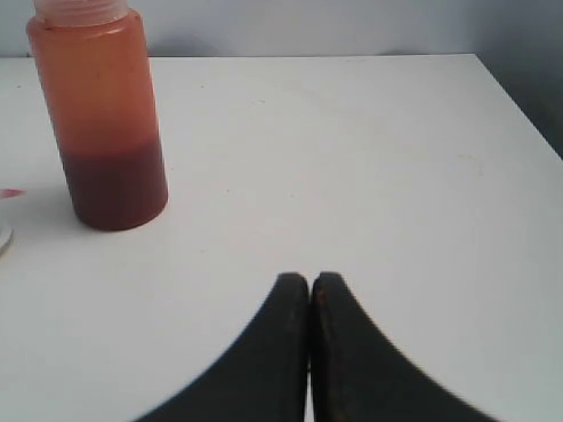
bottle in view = Y
